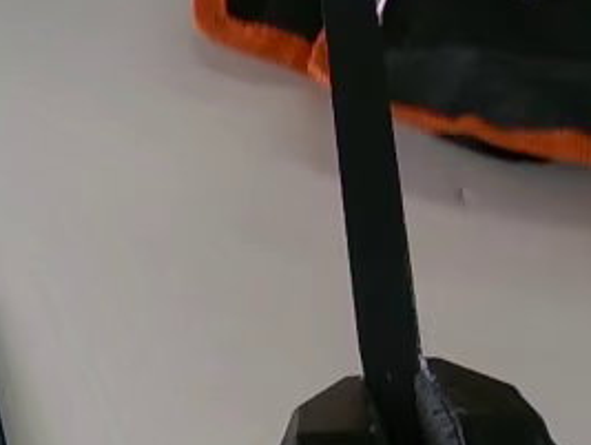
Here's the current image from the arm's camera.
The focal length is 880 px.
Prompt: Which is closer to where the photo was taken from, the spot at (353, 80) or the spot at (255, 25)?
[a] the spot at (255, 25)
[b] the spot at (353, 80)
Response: b

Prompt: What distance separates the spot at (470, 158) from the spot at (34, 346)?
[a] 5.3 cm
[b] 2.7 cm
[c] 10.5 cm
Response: c

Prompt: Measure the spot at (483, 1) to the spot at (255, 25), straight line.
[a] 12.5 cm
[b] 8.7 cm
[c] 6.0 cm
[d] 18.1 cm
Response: c

